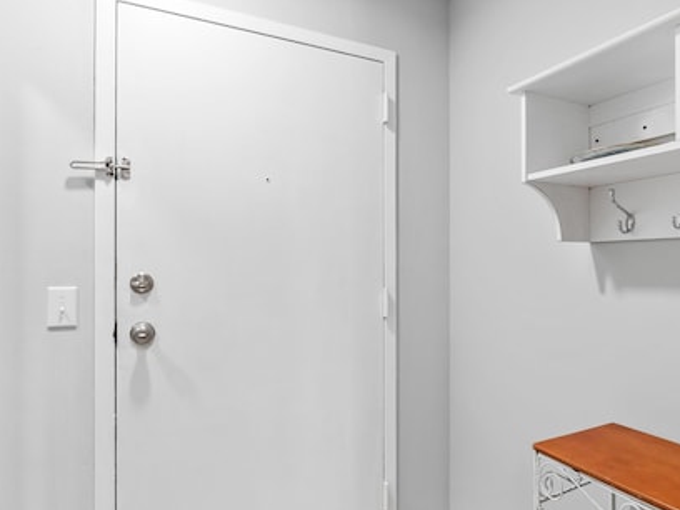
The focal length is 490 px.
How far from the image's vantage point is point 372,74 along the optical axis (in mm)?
1939

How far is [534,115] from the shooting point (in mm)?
1316

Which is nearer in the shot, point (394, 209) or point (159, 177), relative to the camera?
point (159, 177)

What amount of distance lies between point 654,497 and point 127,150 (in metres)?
1.65

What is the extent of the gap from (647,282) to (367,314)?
3.28 feet

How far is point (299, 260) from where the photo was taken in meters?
1.81

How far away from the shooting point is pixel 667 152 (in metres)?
0.92

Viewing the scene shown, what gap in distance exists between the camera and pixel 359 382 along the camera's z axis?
1883 millimetres

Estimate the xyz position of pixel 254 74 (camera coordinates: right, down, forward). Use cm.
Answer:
(-28, -62, 176)

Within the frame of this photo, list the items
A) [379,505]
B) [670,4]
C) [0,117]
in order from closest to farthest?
1. [670,4]
2. [0,117]
3. [379,505]

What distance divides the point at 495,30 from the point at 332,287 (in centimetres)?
116

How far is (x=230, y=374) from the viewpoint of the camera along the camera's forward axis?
1.71m

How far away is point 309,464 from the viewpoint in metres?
1.79

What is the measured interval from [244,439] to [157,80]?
1203 millimetres

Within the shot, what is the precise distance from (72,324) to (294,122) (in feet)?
3.15

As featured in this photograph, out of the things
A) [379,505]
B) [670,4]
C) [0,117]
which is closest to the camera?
[670,4]

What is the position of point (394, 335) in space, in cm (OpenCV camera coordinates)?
(22, 33, 194)

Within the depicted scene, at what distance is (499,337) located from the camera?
1.78 m

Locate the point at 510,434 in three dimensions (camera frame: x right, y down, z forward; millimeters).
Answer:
(629, 659, 1711)

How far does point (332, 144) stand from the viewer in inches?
73.5

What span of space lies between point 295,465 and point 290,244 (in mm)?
799

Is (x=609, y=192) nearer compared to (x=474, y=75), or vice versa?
(x=609, y=192)

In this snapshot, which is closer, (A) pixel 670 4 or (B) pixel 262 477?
(A) pixel 670 4
